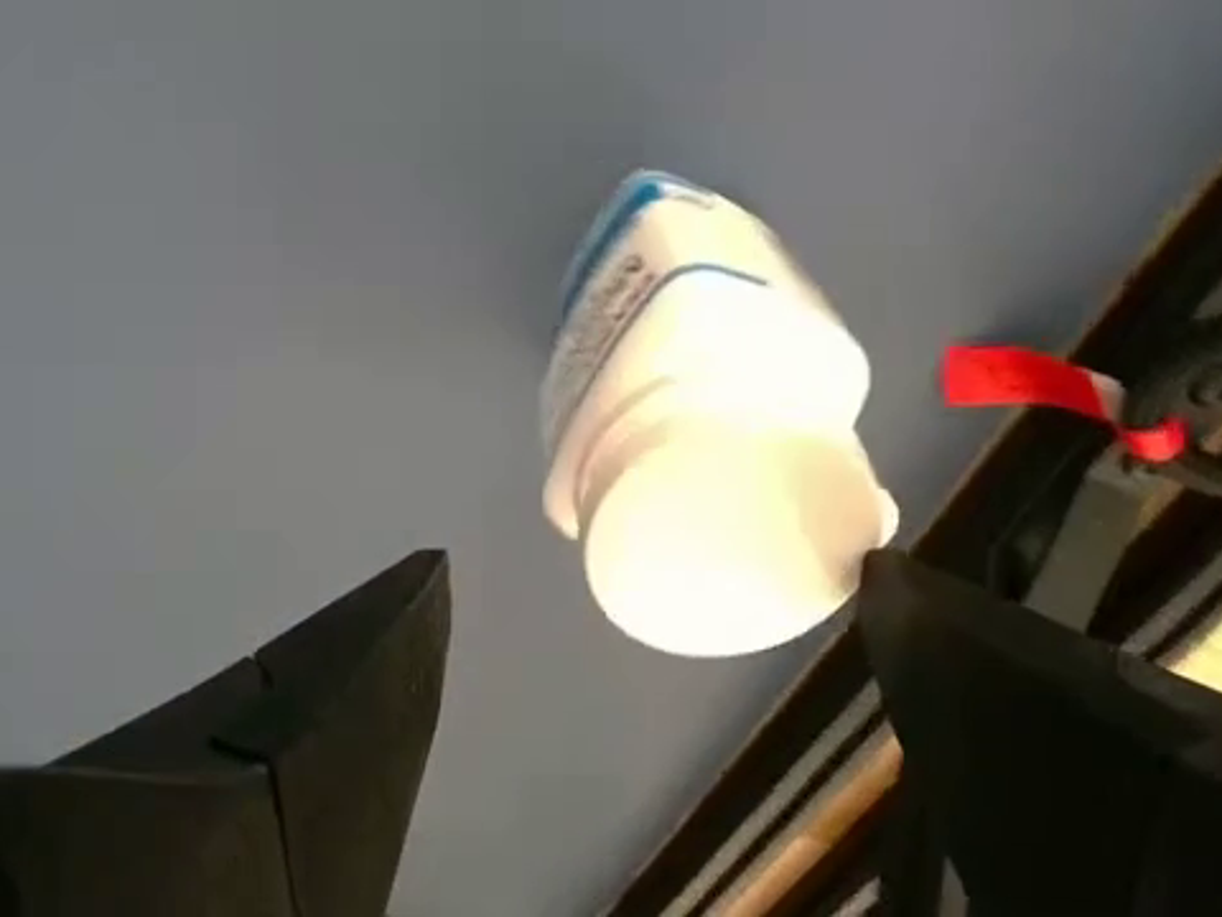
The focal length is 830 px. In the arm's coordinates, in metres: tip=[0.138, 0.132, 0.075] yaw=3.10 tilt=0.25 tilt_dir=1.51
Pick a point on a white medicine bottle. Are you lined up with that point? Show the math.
White medicine bottle: pixel (698, 485)
Spot straight below the gripper: (675, 594)
Gap right in the picture ~ 0.002 m
Gap up in the picture ~ 0.015 m
Picture right, in the arm's axes = (cos(yaw), sin(yaw)) = (cos(3.10), sin(3.10)) = (-0.999, 0.042)
Picture up, in the arm's axes = (-sin(yaw), cos(yaw)) = (-0.042, -0.999)
Move = gap right * picture right + gap up * picture up = 0.002 * (-0.999, 0.042) + 0.015 * (-0.042, -0.999) = (-0.003, -0.015) m
Target = tip + move = (0.138, 0.132) + (-0.003, -0.015) = (0.135, 0.117) m
Length of the move = sqrt((-0.003)**2 + (-0.015)**2) = 0.015 m
Lined up (within 0.02 m)? 0.015 < 0.02, so yes
